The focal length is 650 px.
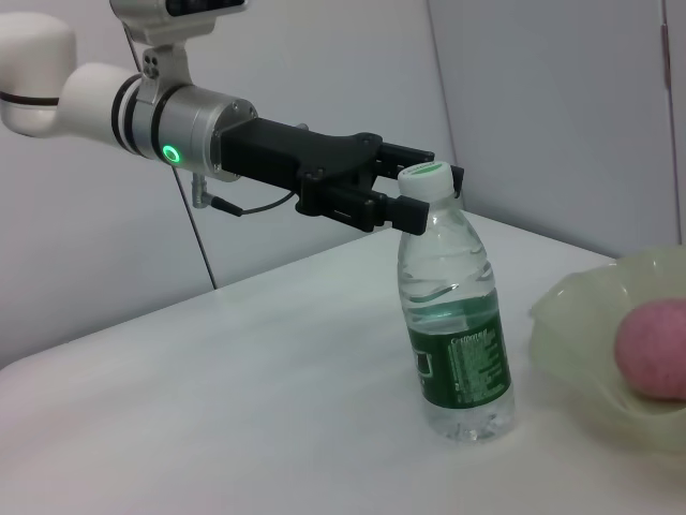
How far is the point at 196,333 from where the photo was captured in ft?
2.29

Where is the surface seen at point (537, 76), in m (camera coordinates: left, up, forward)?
(-0.189, 0.183, 0.657)

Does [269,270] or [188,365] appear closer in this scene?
[188,365]

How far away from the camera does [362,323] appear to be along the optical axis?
62.4 centimetres

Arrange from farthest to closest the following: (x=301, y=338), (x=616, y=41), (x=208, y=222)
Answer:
1. (x=208, y=222)
2. (x=301, y=338)
3. (x=616, y=41)

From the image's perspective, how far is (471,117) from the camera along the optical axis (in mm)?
818

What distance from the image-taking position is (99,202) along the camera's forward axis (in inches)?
29.90

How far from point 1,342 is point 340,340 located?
0.43m

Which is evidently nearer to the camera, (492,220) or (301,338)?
(301,338)

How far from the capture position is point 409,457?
423 mm

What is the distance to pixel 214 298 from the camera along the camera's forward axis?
0.78 m

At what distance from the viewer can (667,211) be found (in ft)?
1.81

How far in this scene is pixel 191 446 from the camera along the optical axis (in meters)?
0.50

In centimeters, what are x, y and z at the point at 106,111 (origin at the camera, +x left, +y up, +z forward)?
(15.2, 9.3, 41.0)

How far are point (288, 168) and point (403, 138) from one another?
521 mm

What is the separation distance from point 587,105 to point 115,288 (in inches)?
22.24

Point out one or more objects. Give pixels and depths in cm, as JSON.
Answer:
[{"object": "bottle", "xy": [456, 322], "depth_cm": 37.9}]

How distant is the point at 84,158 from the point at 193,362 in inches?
11.16
